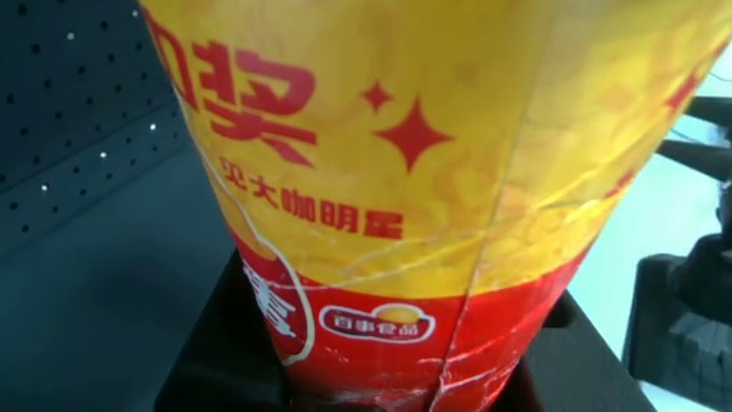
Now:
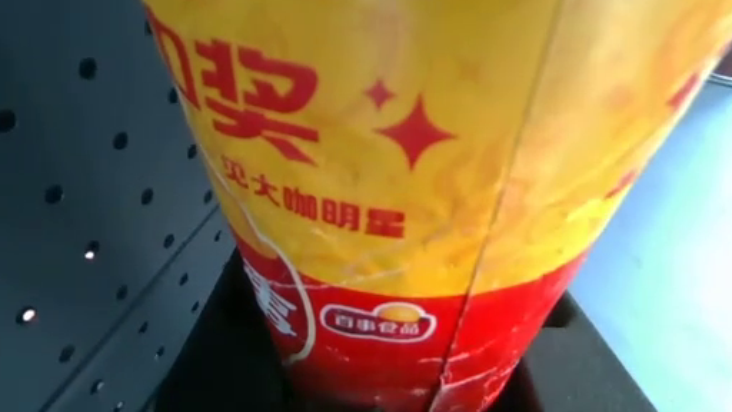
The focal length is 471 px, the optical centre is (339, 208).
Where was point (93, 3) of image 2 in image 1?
[111, 9]
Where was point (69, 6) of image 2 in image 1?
[102, 8]
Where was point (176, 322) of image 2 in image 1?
[120, 165]
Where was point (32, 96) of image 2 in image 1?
[83, 36]
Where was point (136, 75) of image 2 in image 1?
[122, 38]
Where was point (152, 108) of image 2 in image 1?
[126, 53]
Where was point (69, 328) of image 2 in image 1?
[73, 135]
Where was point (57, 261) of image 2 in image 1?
[76, 102]
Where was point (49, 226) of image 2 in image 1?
[76, 86]
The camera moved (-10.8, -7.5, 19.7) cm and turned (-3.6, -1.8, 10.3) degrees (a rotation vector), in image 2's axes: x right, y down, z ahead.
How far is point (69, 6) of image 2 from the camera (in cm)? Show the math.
In image 1: (102, 8)
Lens distortion: small
Without the rotation = (102, 8) rotated by (3.6, 1.8, -10.3) degrees = (80, 21)
Parallax in y = 21 - 6 = 15 px
Pixels from centre = 21 - 208 = -187 px
Depth = (focal length * move down - pixels from centre * move ahead) / parallax = (471 * (-7.5) - (-187) * 19.7) / 15 = (-3532.5 - (-3683.9)) / 15 = 151.4 / 15 = 10.1 cm
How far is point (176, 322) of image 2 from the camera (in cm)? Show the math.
In image 1: (120, 165)
Lens distortion: small
Without the rotation = (120, 165) rotated by (3.6, 1.8, -10.3) degrees = (130, 174)
Parallax in y = 174 - 322 = -148 px
Pixels from centre = 174 - 208 = -34 px
Depth = (focal length * move down - pixels from centre * move ahead) / parallax = (471 * (-7.5) - (-34) * 19.7) / (-148) = (-3532.5 - (-669.8)) / (-148) = -2862.7 / (-148) = 19.3 cm
